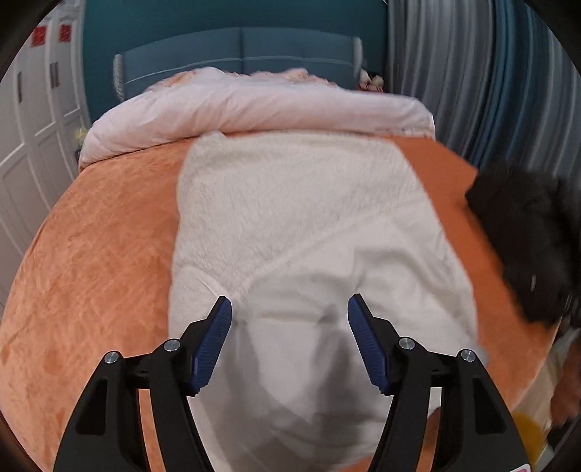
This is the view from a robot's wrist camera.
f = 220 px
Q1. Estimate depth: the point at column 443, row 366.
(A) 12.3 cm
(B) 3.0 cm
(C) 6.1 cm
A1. (C)

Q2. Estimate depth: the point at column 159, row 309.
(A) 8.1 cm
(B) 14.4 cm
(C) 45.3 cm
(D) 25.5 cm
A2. (D)

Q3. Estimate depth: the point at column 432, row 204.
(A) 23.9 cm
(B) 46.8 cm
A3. (B)

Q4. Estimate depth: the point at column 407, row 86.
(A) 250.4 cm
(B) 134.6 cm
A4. (B)

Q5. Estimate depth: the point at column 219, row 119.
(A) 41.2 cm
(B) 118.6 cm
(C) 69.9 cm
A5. (C)

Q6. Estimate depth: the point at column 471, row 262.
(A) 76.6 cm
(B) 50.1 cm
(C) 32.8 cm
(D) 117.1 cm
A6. (C)

